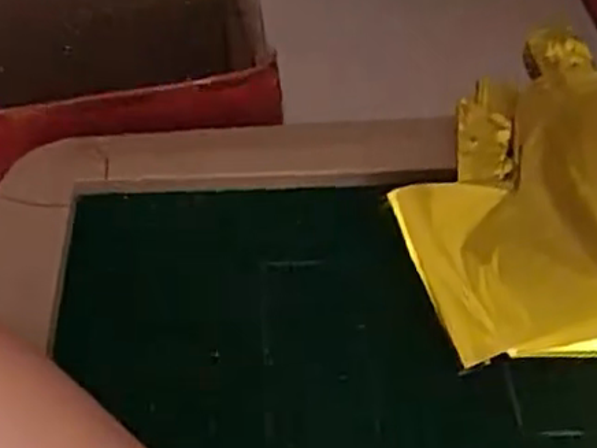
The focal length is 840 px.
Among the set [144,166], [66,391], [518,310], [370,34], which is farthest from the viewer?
[370,34]

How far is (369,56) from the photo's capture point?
68.0 centimetres

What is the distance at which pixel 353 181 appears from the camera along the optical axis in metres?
0.490

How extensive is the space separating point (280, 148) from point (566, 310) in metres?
0.185

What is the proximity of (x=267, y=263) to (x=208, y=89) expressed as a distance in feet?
0.484

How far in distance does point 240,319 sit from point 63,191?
13.0 centimetres

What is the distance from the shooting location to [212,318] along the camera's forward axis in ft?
1.676

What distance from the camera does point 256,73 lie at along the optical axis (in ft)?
1.819

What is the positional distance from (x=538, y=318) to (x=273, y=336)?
17.1cm

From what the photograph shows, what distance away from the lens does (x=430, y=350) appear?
51.6cm

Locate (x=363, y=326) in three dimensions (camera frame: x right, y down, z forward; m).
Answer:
(0.039, 0.062, 0.509)

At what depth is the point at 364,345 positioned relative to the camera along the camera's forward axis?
517mm

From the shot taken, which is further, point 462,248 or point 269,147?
point 269,147

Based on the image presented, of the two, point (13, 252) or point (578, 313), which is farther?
point (13, 252)

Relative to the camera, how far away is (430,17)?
0.654 m

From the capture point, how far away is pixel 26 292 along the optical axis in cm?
51.8

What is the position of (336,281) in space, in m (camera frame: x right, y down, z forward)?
(0.022, 0.033, 0.490)

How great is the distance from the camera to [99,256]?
490 millimetres

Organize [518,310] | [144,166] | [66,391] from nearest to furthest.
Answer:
1. [66,391]
2. [518,310]
3. [144,166]

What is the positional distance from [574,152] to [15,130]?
348 mm

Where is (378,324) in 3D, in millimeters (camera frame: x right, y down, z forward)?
(48, 60, 507)

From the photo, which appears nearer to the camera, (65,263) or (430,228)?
(430,228)

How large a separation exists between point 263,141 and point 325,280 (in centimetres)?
9.1
